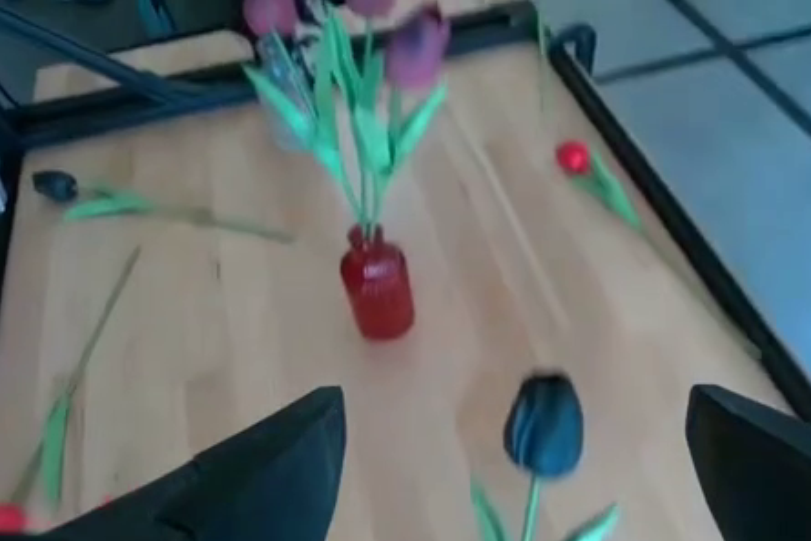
Would the gripper still be short of the dark flower at (547, 423) after advancing 0.3 metres in the direction it points?
No.
How far is it, along the gripper's heading, from the fingertips to the vase at (372, 268), in meters? Just the number.
0.386
Does the vase at (372, 268) lie on the left-hand or right-hand side of the gripper?
left
Using the camera on my hand, how far up or down is the dark flower at (547, 423) from where I point, in meters? Just the number. Use signs: + is down.
+0.071
The dark flower at (547, 423) is on the left or the right of the end effector?
right
